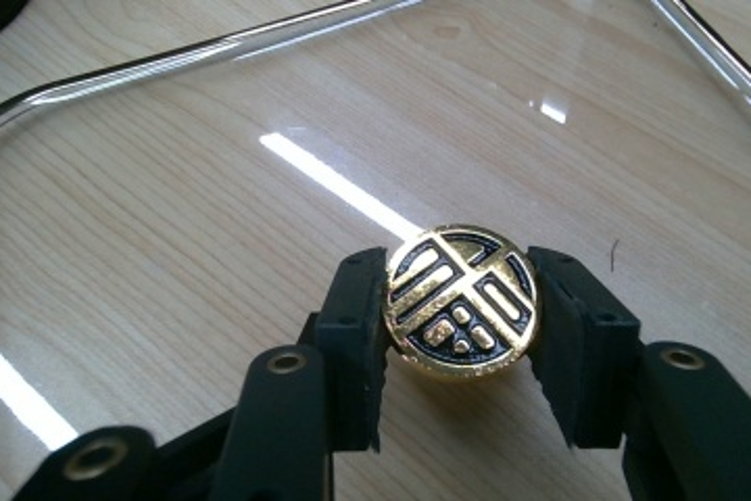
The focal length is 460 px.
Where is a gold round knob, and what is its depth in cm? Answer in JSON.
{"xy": [462, 309], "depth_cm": 8.7}
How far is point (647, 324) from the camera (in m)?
0.124
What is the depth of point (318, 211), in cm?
13.7
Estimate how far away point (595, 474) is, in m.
0.110
